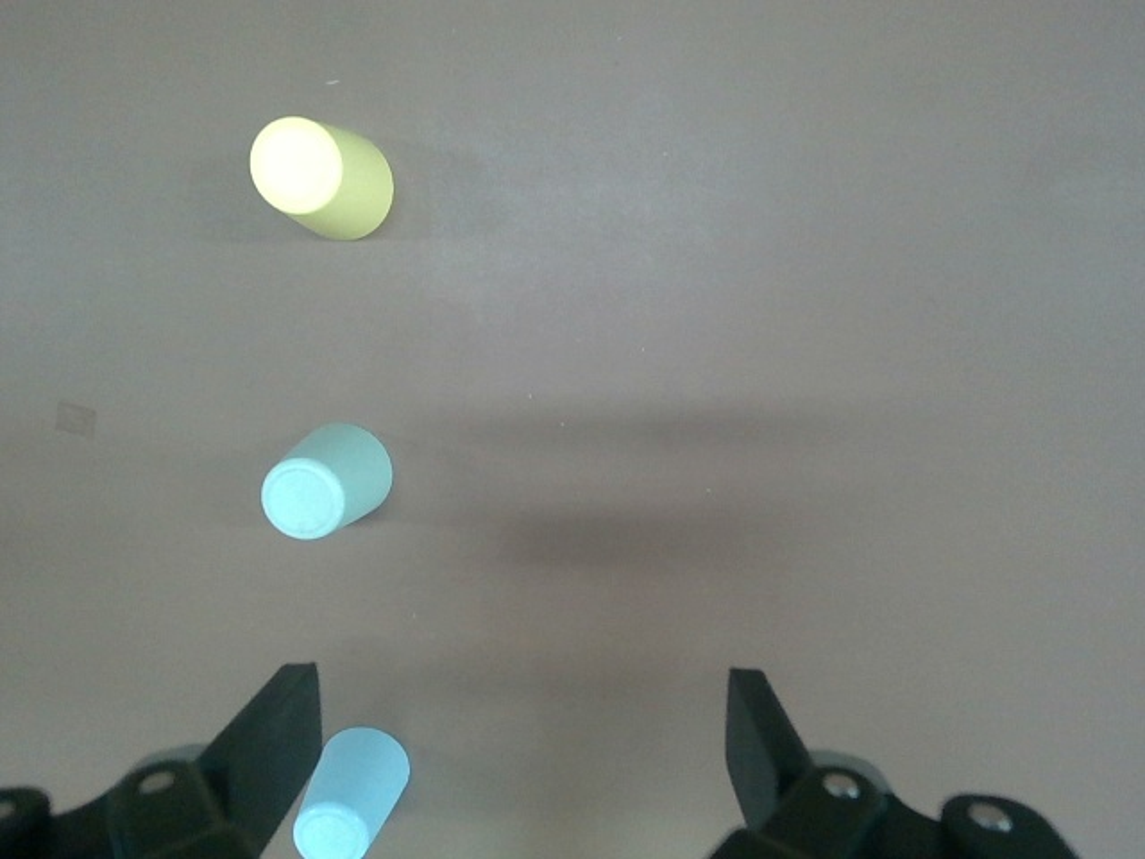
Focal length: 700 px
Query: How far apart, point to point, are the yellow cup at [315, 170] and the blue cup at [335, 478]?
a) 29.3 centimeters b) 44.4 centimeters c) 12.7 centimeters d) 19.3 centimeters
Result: d)
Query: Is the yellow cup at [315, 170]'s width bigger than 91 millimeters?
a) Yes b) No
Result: b)
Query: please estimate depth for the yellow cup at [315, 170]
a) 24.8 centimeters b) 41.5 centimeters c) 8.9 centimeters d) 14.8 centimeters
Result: b)
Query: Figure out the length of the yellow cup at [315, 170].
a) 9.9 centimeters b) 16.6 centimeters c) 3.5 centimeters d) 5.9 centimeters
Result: a)
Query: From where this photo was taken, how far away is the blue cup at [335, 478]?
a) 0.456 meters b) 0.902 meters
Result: a)
